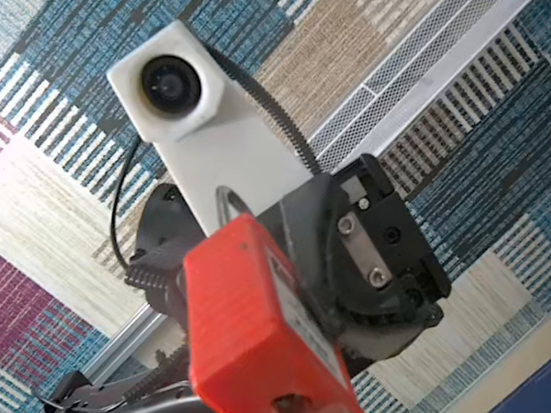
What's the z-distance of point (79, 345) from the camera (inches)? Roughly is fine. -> That's 32 in.
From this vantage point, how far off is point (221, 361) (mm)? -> Approximately 103 mm.
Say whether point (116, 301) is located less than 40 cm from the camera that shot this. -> Nope.
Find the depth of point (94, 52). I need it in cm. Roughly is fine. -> It's about 70 cm away.
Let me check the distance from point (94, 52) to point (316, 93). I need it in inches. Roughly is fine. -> Approximately 11 in.
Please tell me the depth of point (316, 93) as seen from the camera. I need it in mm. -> Estimated at 716 mm.
